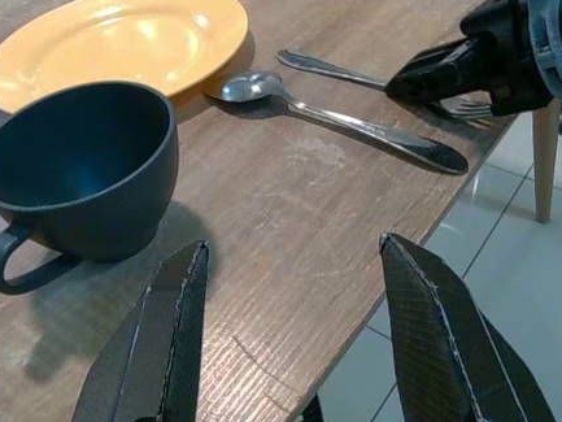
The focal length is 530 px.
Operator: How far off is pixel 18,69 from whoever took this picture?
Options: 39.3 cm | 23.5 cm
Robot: 39.3 cm
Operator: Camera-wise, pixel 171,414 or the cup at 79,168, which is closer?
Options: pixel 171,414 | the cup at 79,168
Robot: pixel 171,414
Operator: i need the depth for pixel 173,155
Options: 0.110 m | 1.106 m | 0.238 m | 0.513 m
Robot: 0.238 m
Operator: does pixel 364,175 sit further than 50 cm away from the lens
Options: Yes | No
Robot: No
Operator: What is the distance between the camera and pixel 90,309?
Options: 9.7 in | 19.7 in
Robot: 9.7 in
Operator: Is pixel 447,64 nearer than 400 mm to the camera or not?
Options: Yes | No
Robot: Yes
